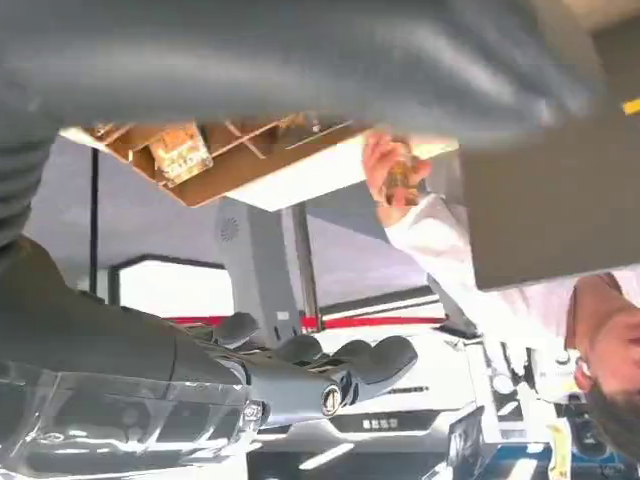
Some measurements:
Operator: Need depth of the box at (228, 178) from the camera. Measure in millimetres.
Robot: The depth of the box at (228, 178) is 335 mm.
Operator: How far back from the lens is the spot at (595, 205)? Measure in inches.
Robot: The spot at (595, 205) sits 14.3 in from the camera.
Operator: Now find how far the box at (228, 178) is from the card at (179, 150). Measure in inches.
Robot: Taking depth into account, the card at (179, 150) and the box at (228, 178) are 1.6 in apart.
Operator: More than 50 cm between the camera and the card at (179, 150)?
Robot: No
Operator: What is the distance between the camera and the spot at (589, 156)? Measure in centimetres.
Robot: The z-distance from the camera to the spot at (589, 156) is 38.3 cm.
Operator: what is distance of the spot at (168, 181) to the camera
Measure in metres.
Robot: The spot at (168, 181) lies at roughly 0.335 m from the camera.
